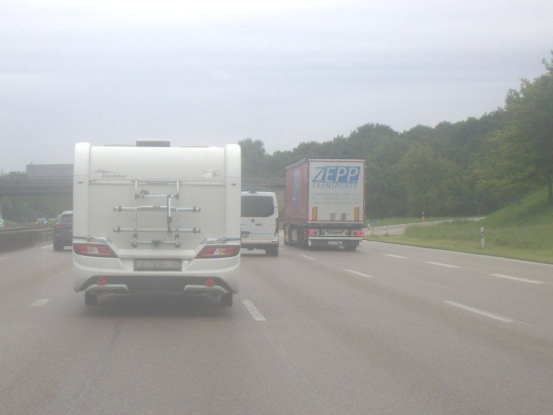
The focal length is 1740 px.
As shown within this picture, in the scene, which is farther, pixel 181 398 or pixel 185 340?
pixel 185 340

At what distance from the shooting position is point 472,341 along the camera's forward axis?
20.6 metres

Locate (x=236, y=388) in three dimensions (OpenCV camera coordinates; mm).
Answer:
(-348, 1552, 15071)

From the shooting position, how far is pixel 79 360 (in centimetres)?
1755

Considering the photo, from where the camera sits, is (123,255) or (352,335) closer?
(352,335)

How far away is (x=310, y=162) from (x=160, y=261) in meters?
51.1

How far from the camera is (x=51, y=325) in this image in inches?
901

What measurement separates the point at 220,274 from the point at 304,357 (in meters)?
5.83

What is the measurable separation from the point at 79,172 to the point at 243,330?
10.9 feet

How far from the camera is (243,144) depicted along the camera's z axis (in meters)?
24.2

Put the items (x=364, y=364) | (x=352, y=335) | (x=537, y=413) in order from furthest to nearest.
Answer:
(x=352, y=335)
(x=364, y=364)
(x=537, y=413)

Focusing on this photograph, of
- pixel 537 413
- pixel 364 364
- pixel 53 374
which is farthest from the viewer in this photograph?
pixel 364 364

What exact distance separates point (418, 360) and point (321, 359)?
1.00 metres

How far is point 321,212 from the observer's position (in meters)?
74.4

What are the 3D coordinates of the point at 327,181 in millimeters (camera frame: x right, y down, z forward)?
(2176, -1125, 74447)

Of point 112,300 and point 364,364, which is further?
point 112,300

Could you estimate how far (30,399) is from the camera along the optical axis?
14047 millimetres

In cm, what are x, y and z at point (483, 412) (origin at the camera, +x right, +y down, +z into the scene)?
(160, 157, 1357)

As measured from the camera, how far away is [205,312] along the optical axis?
2616 cm

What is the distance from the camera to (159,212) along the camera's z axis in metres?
24.0

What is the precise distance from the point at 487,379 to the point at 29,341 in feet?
19.8

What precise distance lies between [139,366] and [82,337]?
3.76m

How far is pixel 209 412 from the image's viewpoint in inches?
517
